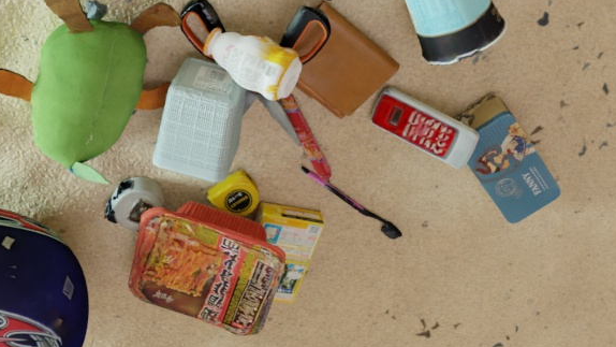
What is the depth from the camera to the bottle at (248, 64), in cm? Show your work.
Opposite edges: (205, 39), (298, 81)
Real size parallel to the image plane ~ 11.5 cm
Size in pixels = sqrt((298 - 205)**2 + (81 - 39)**2) = 102 px
Focal length ~ 980 px
Distance = focal length * real size / size in pixels = 980 * 11.5 / 102 = 110.5 cm
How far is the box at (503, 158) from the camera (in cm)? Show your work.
Opposite edges: (468, 107), (539, 210)
Real size parallel to the image plane ~ 16.5 cm
Size in pixels = sqrt((539 - 468)**2 + (210 - 107)**2) = 125 px
Distance = focal length * real size / size in pixels = 980 * 16.5 / 125 = 129.4 cm
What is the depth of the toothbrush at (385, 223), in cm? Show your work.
Opposite edges: (304, 166), (398, 238)
Real size parallel to the image plane ~ 15.9 cm
Size in pixels = sqrt((398 - 304)**2 + (238 - 166)**2) = 118 px
Distance = focal length * real size / size in pixels = 980 * 15.9 / 118 = 132.1 cm
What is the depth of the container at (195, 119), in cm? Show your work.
Opposite edges: (217, 65), (186, 176)
Real size parallel to the image plane ~ 13.4 cm
Size in pixels = sqrt((217 - 186)**2 + (176 - 65)**2) = 115 px
Distance = focal length * real size / size in pixels = 980 * 13.4 / 115 = 114.2 cm
